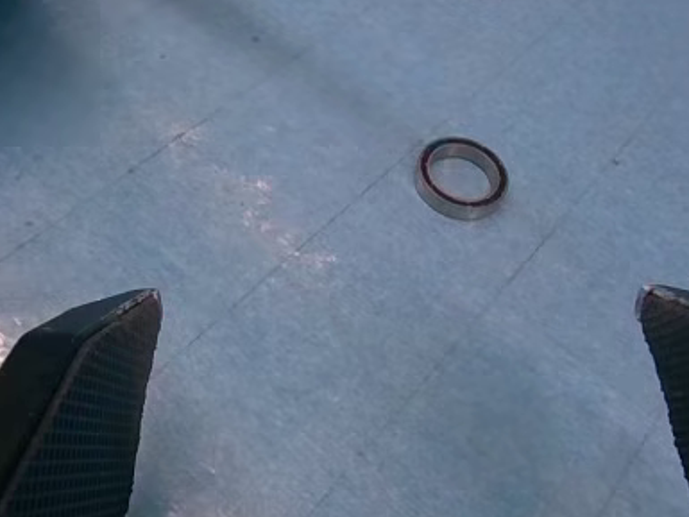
From the camera's viewpoint, the farther of the spot at (x=113, y=133) and the spot at (x=632, y=8) is the spot at (x=632, y=8).
With the spot at (x=534, y=435) set to zero depth, the spot at (x=251, y=158) sits at 2.3 cm.
Relative to the camera, the spot at (x=417, y=244) sits at a depth of 15.3 cm.
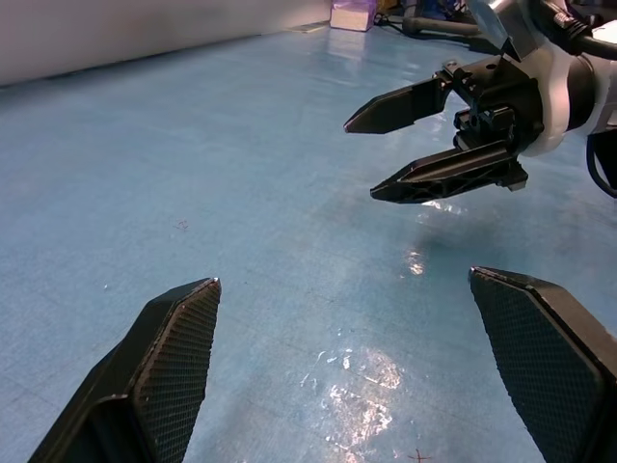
From the camera's viewpoint, the farther of the spot at (x=234, y=354) and the spot at (x=594, y=435) is the spot at (x=234, y=354).
With the spot at (x=211, y=303) set to zero depth, the spot at (x=368, y=24) sits at 90.7 cm.
Relative to the camera, the spot at (x=362, y=340) sits at a depth of 17.9 cm.
